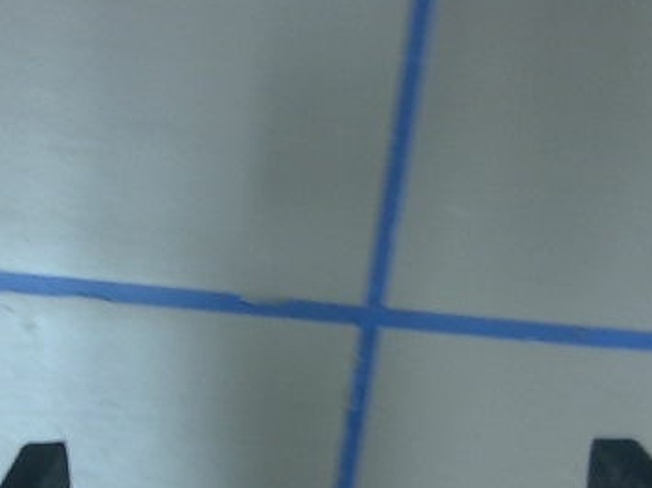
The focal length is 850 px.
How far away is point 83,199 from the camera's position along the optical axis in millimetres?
397

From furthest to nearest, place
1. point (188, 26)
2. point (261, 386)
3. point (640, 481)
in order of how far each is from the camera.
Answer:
point (261, 386) → point (188, 26) → point (640, 481)

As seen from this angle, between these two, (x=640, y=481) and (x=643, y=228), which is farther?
(x=643, y=228)

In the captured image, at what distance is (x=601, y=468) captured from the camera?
0.138 metres

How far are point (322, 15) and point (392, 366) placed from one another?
0.572 feet

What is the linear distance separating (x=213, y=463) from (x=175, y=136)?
0.164 metres

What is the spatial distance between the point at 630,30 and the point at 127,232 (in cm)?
26.3

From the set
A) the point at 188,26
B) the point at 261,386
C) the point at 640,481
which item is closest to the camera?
the point at 640,481

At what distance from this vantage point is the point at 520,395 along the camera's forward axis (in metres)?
0.438

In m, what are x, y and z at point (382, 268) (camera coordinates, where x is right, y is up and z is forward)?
(0.028, -0.012, 0.422)

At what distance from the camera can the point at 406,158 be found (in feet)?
1.368

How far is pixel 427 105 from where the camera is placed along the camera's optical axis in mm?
415

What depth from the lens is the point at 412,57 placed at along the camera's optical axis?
1.351ft

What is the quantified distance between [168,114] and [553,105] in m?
0.187

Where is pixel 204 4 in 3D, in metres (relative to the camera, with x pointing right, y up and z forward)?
(-0.057, 0.112, 0.395)

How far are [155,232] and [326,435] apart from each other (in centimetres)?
13.3

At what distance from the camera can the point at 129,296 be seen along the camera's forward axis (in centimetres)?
40.6

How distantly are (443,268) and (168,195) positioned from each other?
0.140 m

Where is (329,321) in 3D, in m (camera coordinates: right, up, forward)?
(0.002, -0.039, 0.421)

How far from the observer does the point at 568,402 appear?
17.39 inches

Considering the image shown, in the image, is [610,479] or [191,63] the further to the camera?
[191,63]

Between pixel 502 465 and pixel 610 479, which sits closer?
pixel 610 479

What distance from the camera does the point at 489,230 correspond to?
427 millimetres
